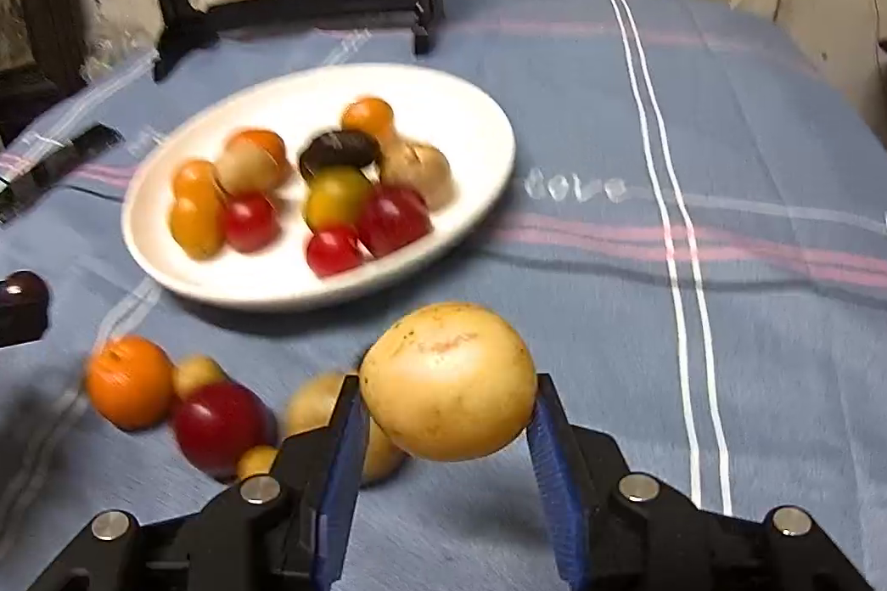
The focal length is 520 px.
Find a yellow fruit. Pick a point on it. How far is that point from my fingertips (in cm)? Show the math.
Where the fingertips would meet: pixel (455, 402), depth ≈ 12.9 cm
Yellow fruit: pixel (448, 381), depth ≈ 10.0 cm
Forward = object depth - fingertip depth = 10.0 - 12.9 = -2.9 cm
Right of the fingertips ≈ -0.2 cm
Down from the fingertips ≈ -1.2 cm
Total distance = √(forward² + right² + down²) = √((-2.9)² + (-0.2)² + (-1.2)²) = 3.1 cm
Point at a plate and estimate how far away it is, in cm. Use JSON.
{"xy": [476, 129], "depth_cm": 34.1}
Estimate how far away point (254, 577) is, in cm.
5.5
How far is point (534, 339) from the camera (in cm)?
23.8
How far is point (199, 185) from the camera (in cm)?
28.4
